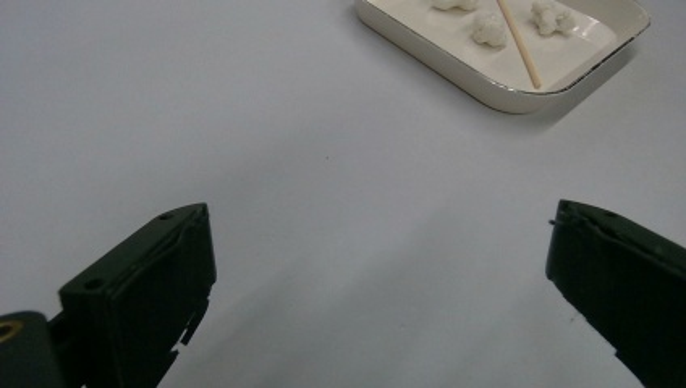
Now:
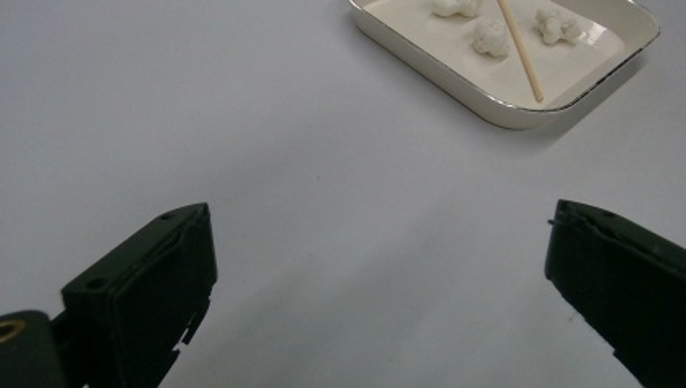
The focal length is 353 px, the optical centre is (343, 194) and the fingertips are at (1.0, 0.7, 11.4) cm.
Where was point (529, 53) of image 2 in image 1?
[526, 44]
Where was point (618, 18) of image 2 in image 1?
[609, 11]
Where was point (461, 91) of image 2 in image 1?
[462, 77]
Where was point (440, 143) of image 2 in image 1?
[443, 126]
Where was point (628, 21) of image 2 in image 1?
[619, 14]
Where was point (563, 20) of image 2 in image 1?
[558, 12]
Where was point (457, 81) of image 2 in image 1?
[458, 68]
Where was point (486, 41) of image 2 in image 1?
[484, 31]
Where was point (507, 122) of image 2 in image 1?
[507, 106]
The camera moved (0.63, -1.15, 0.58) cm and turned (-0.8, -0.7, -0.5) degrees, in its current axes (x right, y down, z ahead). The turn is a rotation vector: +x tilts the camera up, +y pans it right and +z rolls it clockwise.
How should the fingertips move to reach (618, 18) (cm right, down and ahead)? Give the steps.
Match in image 1: (609, 11)
Lens distortion: small
With the camera's turn undone = (609, 11) rotated by (0.8, 0.7, 0.5) degrees = (619, 5)
Parallax in y = 5 − 18 = -13 px
Pixels from centre = 5 − 194 = -189 px
Depth = (focal length × move down − pixels from centre × move ahead) / parallax = (353 × (-1.15) − (-189) × 0.58) / (-13) = (-405.95 − (-109.62)) / (-13) = -296.33 / (-13) = 22.8 cm
Right of the camera ≈ 18.0 cm
Down from the camera ≈ -11.5 cm
From the fingertips = (right, down, depth) − fingertips = (18.0, -11.5, 22.8) − (1.0, 0.7, 11.4) = (17.0, -12.2, 11.4) cm
Between the fingers? no
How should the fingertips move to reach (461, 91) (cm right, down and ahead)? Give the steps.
Match in image 1: (462, 77)
Lens distortion: small
With the camera's turn undone = (462, 77) rotated by (0.8, 0.7, 0.5) degrees = (468, 72)
Parallax in y = 72 − 91 = -19 px
Pixels from centre = 72 − 194 = -122 px
Depth = (focal length × move down − pixels from centre × move ahead) / parallax = (353 × (-1.15) − (-122) × 0.58) / (-19) = (-405.95 − (-70.76)) / (-19) = -335.19 / (-19) = 17.6 cm
Right of the camera = (x − centre x) × depth / focal length = (461 − 343) × 17.6 / 353 = 5.9 cm
Down from the camera = (y − centre y) × depth / focal length = (91 − 194) × 17.6 / 353 = -5.1 cm
From the fingertips = (right, down, depth) − fingertips = (5.9, -5.1, 17.6) − (1.0, 0.7, 11.4) = (4.9, -5.8, 6.2) cm
Between the fingers? no
